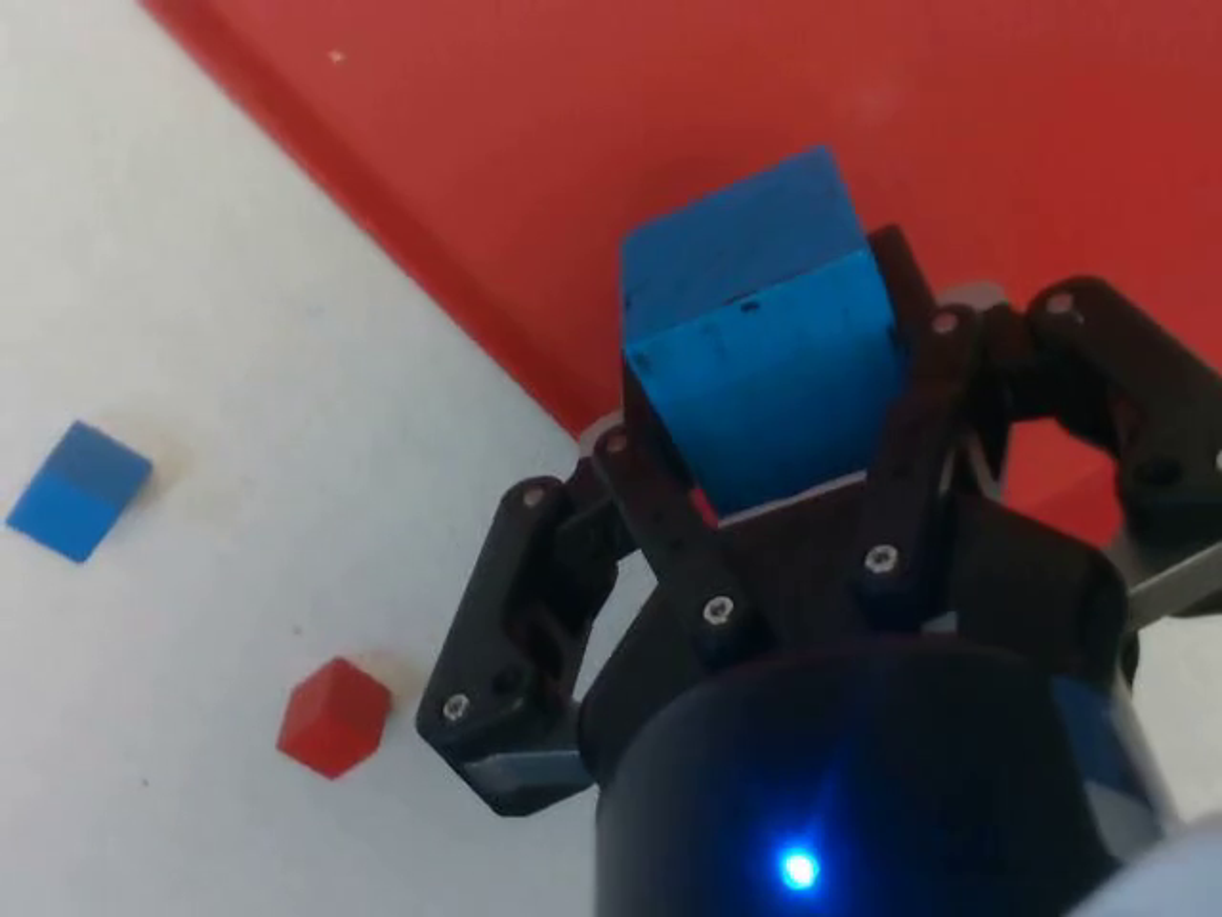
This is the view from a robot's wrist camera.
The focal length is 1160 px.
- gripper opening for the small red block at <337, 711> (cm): 4.0
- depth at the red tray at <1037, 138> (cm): 33.7
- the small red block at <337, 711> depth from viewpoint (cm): 43.7
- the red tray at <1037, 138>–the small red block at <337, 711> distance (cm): 30.9
